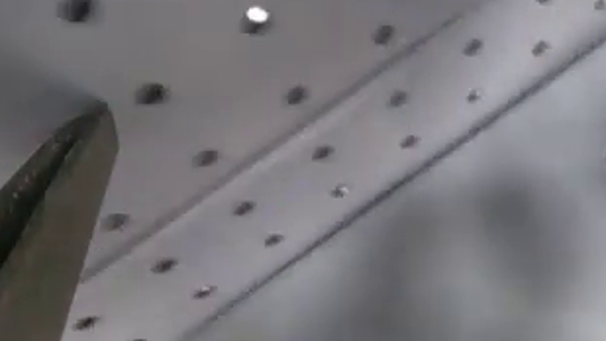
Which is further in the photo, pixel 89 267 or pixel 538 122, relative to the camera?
pixel 538 122

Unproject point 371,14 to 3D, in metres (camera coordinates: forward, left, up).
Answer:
(0.137, -0.015, 0.033)

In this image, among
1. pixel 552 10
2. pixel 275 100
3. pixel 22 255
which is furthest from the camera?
pixel 552 10

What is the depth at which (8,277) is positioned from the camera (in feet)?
0.28

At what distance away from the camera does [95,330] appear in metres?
0.16

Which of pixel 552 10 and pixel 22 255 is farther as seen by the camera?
pixel 552 10

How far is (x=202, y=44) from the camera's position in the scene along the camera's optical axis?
11.7cm

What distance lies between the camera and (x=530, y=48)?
0.611 feet

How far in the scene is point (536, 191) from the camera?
190 millimetres

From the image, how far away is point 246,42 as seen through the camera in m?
0.12

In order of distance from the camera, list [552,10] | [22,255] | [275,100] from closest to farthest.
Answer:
[22,255]
[275,100]
[552,10]

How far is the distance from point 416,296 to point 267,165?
0.06m

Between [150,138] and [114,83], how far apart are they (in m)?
0.02

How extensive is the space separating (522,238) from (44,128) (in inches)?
5.23

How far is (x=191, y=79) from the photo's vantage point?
122 millimetres

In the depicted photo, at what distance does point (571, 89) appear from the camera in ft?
0.66

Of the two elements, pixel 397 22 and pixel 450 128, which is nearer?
pixel 397 22

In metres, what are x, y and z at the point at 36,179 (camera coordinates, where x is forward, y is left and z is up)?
(0.101, 0.041, -0.001)

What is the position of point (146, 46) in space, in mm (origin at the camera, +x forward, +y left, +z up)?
(111, 26, 21)

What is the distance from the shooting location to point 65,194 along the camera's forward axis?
0.10 m

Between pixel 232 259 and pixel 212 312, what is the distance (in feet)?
0.08

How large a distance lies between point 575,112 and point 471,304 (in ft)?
0.23

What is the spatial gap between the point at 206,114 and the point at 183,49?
1.8cm
